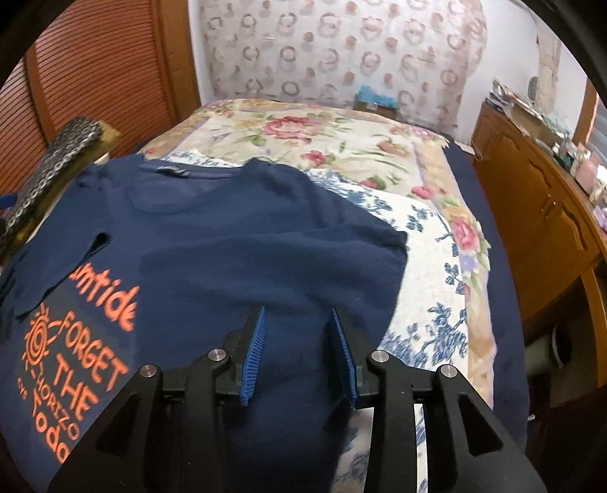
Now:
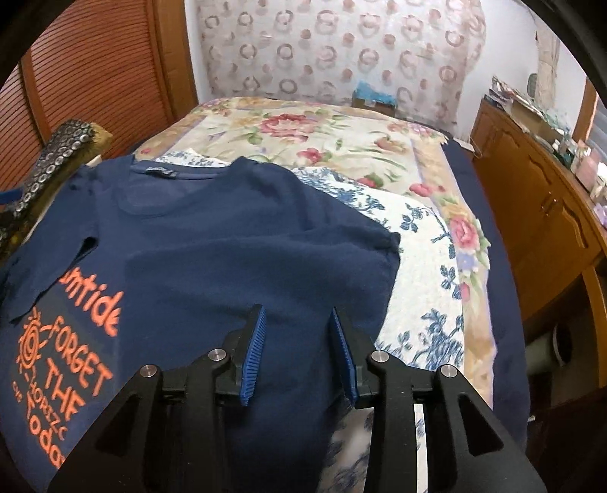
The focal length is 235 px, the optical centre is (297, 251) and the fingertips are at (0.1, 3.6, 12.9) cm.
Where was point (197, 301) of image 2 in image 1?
[214, 296]
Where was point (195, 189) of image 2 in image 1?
[210, 188]
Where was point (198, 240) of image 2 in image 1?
[215, 237]
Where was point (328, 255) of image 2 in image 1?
[339, 251]
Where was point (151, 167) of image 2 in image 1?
[163, 166]
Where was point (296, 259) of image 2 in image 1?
[310, 256]
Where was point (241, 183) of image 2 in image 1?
[255, 183]
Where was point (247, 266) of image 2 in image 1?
[263, 262]
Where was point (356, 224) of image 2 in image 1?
[366, 223]
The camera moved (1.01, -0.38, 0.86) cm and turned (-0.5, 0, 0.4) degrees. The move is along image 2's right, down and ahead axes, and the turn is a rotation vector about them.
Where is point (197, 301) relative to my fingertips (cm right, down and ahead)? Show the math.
Same point in image 1: (214, 296)
Lens distortion: too large to triangulate
Estimated depth: about 13.8 cm
Right of the camera: about -6.4 cm
Down from the camera: about 3.2 cm
Offset = (right, down, depth) - fingertips = (-6.4, 3.2, 13.8) - (0.1, 3.6, 12.9) = (-6.5, -0.4, 0.9) cm
If I closed now, would that point be between the fingertips? no
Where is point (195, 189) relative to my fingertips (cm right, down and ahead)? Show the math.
Same point in image 1: (210, 188)
Lens distortion: too large to triangulate
Estimated depth: about 20.5 cm
Right of the camera: about -9.7 cm
Down from the camera: about -6.0 cm
Offset = (right, down, depth) - fingertips = (-9.7, -6.0, 20.5) - (0.1, 3.6, 12.9) = (-9.8, -9.6, 7.6) cm
If I closed now, would that point be between the fingertips? no
